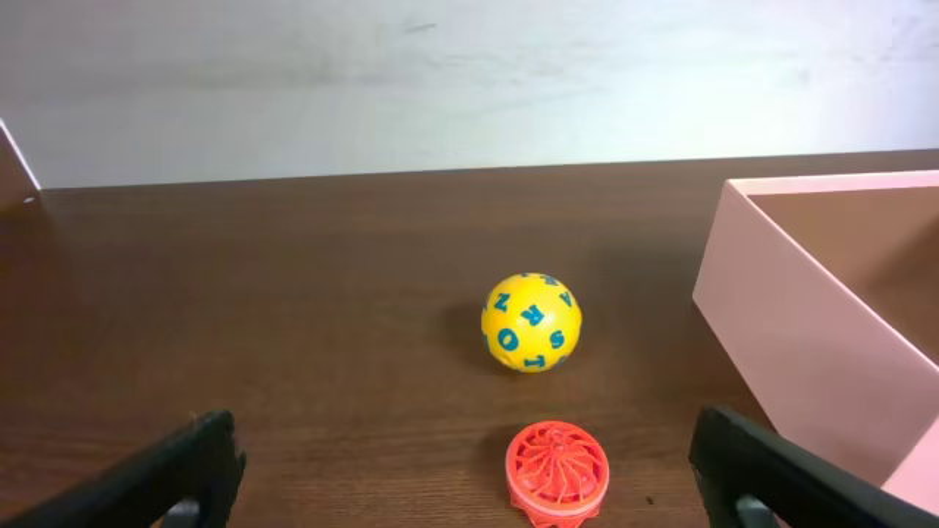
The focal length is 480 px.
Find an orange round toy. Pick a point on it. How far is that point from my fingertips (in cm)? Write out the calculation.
Where the fingertips would meet: at (467, 433), depth ~ 9.5 cm
Orange round toy: at (558, 471), depth ~ 24.2 cm
Ahead = object depth - fingertip depth = 24.2 - 9.5 = 14.7 cm
Right of the fingertips ~ 4.5 cm
Down from the fingertips ~ 7.1 cm
Straight-line distance = sqrt(ahead**2 + right**2 + down**2) = sqrt(14.7**2 + 4.5**2 + 7.1**2) = 16.9 cm
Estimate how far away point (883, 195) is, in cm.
32.9
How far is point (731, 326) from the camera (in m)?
0.33
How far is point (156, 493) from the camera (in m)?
0.07
